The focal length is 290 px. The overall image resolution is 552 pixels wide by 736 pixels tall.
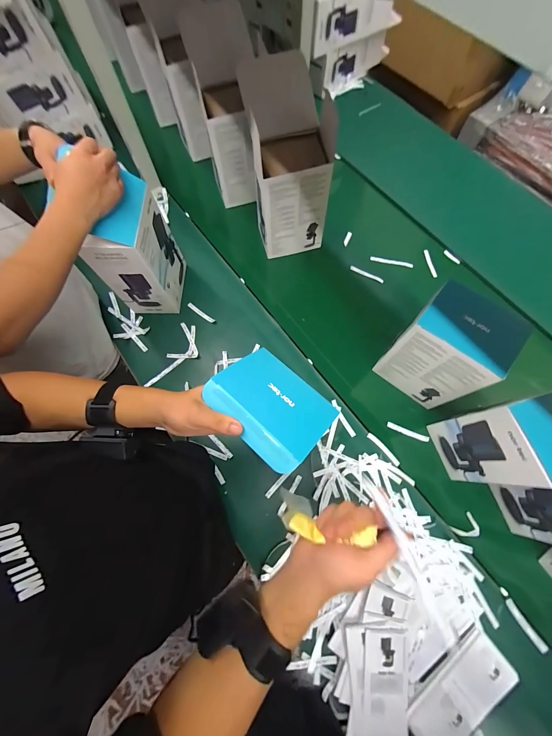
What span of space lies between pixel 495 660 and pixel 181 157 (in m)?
1.557

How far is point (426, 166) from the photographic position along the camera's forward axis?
114.5 cm

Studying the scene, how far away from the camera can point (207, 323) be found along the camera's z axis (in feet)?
2.352

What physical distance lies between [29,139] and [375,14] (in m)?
1.036

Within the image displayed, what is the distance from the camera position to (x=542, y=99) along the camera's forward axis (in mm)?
1027

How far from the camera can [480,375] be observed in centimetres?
45.3

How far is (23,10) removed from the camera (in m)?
0.605

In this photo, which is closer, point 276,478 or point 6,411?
point 6,411

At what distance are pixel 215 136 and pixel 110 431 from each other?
0.689 m

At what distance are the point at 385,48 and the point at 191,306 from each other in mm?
1226

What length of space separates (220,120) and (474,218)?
45.24 inches

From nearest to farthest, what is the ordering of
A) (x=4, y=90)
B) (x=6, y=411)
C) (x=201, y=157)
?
(x=6, y=411)
(x=4, y=90)
(x=201, y=157)

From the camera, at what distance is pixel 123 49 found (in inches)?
35.53

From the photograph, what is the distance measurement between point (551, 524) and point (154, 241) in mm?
868

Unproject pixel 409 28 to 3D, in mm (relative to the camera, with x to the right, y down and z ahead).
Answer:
(448, -1135, 963)

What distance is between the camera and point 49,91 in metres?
0.722

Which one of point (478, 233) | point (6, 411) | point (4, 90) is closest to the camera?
point (6, 411)

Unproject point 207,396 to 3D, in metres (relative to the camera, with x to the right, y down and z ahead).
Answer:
(-0.083, 0.034, 0.347)

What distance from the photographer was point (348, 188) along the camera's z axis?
0.942 m

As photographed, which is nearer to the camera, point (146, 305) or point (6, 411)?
point (6, 411)

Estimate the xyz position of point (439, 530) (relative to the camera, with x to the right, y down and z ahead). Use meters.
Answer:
(0.316, 0.315, 0.557)

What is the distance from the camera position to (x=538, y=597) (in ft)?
2.110

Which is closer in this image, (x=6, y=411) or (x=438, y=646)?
(x=6, y=411)
